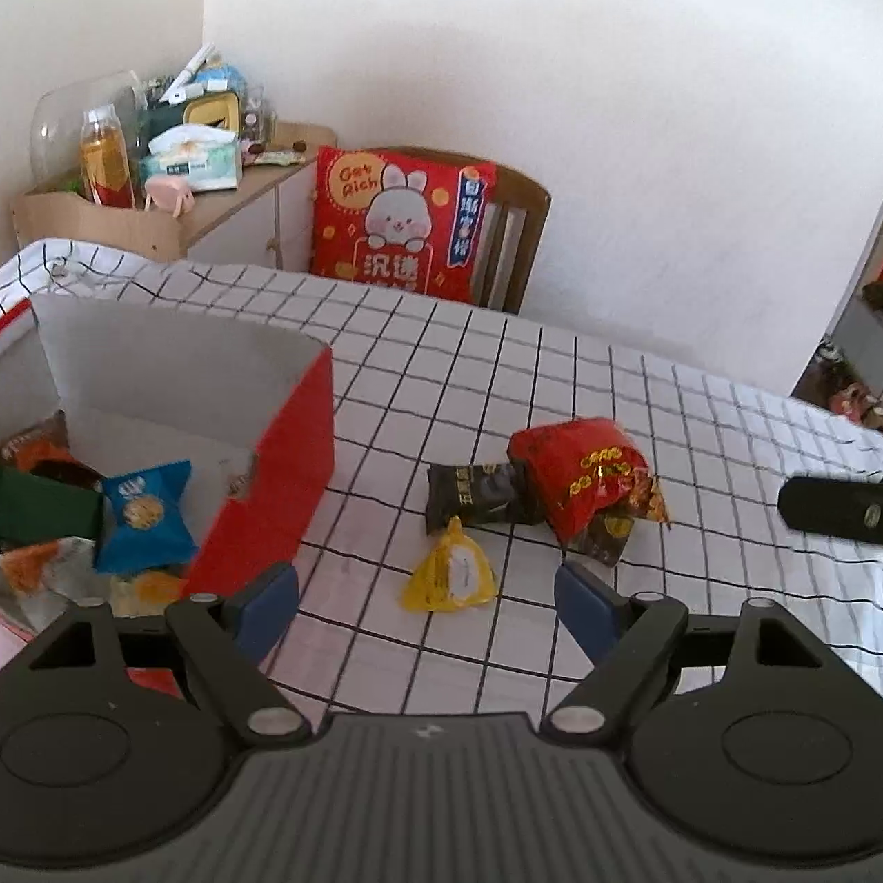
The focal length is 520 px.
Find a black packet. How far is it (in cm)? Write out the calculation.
Location: (474, 496)
Endpoints: (426, 500), (535, 489)
Apparent size = sqrt((535 - 426)^2 + (500 - 489)^2) = 110 px
True size ≈ 7.2 cm
Depth = focal length * true size / apparent size = 520 * 7.2 / 110 = 34.0 cm
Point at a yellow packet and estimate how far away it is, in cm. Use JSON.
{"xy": [452, 571], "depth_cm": 28.3}
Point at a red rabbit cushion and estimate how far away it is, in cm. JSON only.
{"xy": [402, 225], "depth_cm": 93.5}
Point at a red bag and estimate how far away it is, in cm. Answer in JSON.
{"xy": [585, 473], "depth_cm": 31.4}
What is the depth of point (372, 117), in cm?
93.7
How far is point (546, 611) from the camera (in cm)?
30.3
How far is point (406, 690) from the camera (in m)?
0.26
